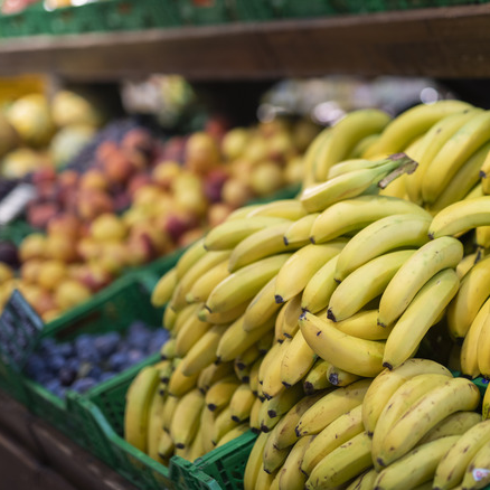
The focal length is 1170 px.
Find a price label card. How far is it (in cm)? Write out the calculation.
Position in the image: (17, 331)
Edges: (13, 367), (19, 292)
Apparent size = sqrt((19 - 13)^2 + (367 - 292)^2) = 75 px
True size: about 11.2 cm
Distance from the camera = focal length * true size / apparent size = 1170 * 11.2 / 75 = 174.7 cm
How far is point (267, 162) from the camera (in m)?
2.238
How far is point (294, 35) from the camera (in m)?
1.879
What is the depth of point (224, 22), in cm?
210.9
